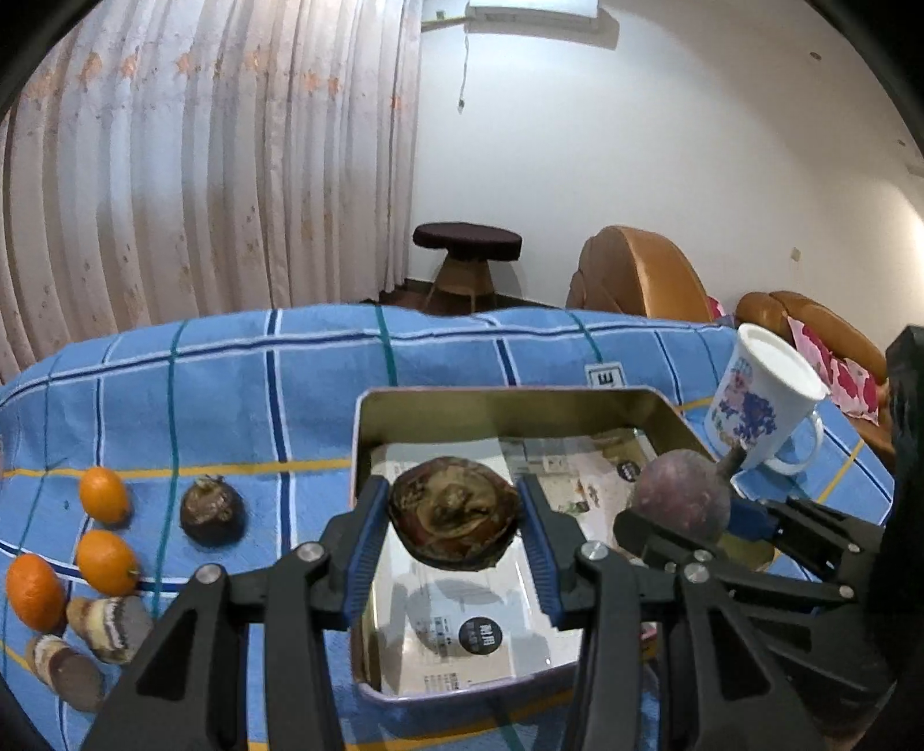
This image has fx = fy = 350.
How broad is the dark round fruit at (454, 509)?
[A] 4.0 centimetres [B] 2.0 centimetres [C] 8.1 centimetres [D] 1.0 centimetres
A

